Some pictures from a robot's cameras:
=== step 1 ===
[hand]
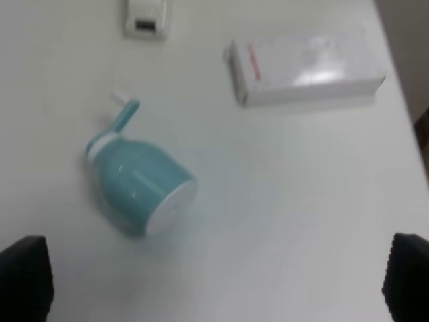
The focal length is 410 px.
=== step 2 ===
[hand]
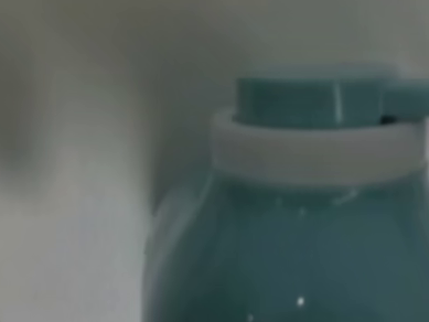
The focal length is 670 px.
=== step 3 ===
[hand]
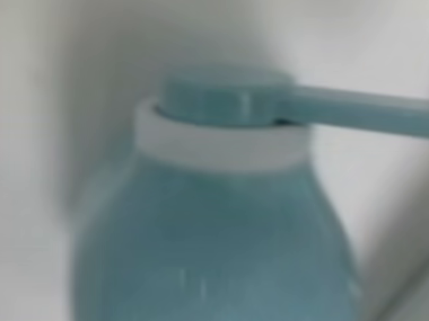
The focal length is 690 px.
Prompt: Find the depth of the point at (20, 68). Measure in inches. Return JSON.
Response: {"answer_in": 7.0}

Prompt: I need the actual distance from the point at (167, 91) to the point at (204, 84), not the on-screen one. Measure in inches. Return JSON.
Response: {"answer_in": 0.4}

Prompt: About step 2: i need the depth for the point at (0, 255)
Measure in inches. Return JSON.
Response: {"answer_in": 6.7}

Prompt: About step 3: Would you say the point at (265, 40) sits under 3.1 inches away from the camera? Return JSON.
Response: {"answer": false}

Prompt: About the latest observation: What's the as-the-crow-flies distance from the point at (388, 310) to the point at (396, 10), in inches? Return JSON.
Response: {"answer_in": 3.5}

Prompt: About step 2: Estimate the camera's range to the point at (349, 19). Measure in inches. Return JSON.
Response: {"answer_in": 6.3}

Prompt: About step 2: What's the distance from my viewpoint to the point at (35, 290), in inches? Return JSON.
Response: {"answer_in": 6.8}

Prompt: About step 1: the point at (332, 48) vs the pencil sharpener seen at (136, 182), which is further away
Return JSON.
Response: {"answer": "point at (332, 48)"}

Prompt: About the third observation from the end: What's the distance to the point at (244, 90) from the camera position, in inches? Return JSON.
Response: {"answer_in": 17.1}

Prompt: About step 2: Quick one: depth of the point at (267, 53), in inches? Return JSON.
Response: {"answer_in": 6.4}

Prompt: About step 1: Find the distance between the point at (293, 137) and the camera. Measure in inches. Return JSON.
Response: {"answer_in": 17.0}

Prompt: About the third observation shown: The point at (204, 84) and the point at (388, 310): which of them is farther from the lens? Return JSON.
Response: {"answer": "point at (388, 310)"}

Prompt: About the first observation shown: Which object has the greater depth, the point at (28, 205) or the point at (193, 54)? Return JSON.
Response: {"answer": "point at (193, 54)"}

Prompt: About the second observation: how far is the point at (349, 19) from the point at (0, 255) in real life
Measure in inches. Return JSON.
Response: {"answer_in": 4.0}

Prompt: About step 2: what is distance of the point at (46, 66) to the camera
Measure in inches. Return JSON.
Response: {"answer_in": 6.4}

